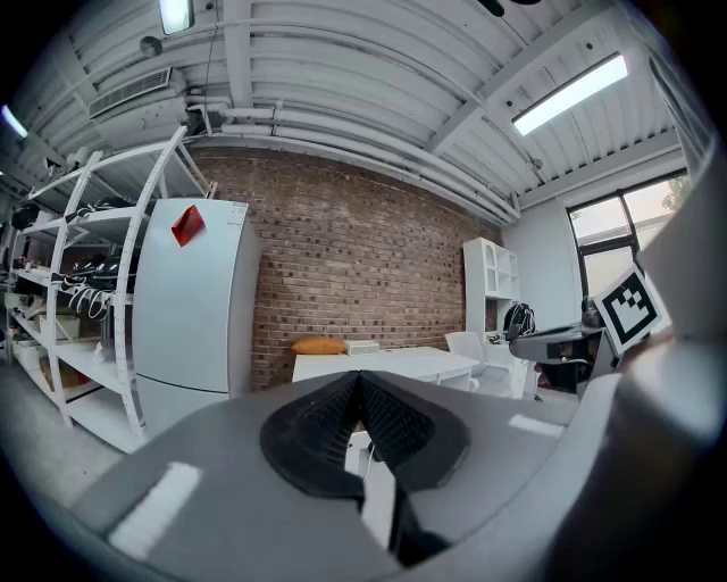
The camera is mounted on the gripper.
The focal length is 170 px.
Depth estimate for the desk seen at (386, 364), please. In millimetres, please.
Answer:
1051 mm
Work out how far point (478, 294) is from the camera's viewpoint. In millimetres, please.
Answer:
1701 mm
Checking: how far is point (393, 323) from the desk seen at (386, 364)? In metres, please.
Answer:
0.544 m
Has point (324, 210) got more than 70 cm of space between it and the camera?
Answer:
yes
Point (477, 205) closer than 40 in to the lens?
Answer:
no
